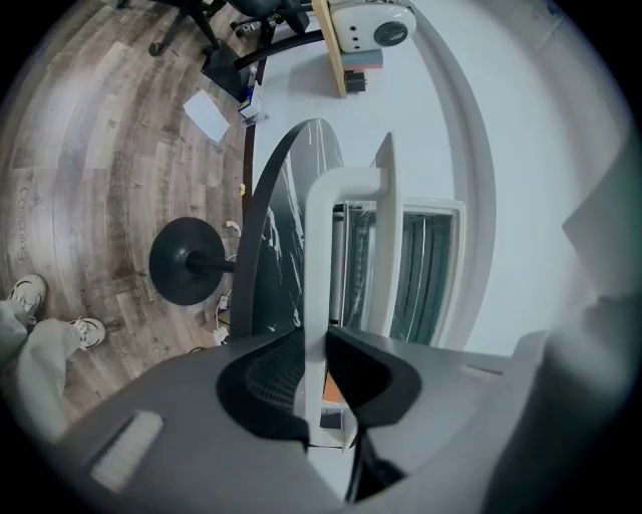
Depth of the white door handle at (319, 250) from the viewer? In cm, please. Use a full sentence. Relative to the camera, the white door handle at (319, 250) sits at a depth of 8.8 cm.
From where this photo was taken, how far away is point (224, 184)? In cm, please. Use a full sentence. Point (224, 184) lies at roughly 78.6 cm from the camera.
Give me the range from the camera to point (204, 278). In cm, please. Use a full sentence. From the lens, point (204, 278) is about 65.1 cm away.
